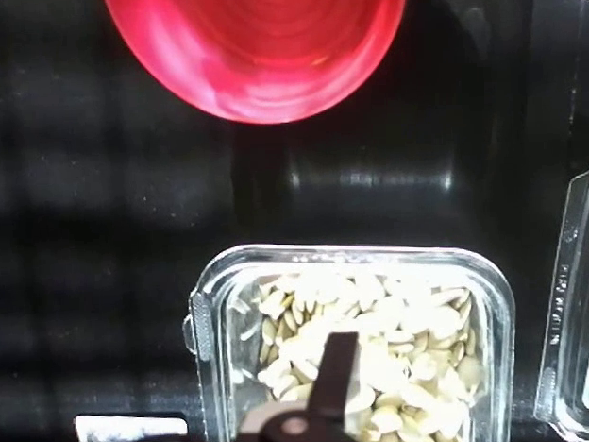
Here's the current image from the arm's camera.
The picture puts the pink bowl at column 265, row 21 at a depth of 33.8 cm.
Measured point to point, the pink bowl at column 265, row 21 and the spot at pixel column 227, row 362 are 16.5 cm apart.
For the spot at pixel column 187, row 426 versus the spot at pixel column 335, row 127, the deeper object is the spot at pixel column 187, row 426.
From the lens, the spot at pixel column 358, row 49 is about 31.7 cm away.
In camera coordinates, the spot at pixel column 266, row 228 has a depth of 37.5 cm.
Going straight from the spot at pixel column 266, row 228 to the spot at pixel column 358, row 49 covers 10.8 cm.
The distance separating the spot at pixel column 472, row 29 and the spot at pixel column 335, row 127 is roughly 8.1 cm.
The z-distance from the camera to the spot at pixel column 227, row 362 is 35.2 cm.
